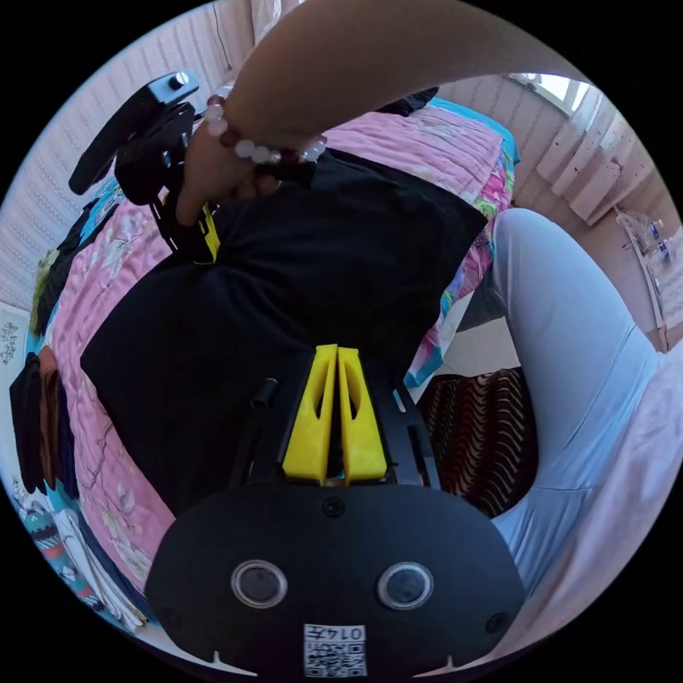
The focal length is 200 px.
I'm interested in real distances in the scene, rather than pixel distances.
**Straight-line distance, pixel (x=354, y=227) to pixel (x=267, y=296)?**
About 4.3 inches

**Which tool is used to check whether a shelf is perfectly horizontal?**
A spirit level

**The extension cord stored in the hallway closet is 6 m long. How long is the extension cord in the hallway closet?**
The extension cord is 6 m long.

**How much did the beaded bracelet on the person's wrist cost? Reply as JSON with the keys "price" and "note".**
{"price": null, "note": "The photo can't show what the bracelet cost."}

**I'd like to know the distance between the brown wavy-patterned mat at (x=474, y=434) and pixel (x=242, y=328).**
About 12.3 inches

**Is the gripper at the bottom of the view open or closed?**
The gripper is closed, or very nearly so, with its two jaws side by side.

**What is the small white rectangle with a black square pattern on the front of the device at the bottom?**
It is a label with a QR code on it.

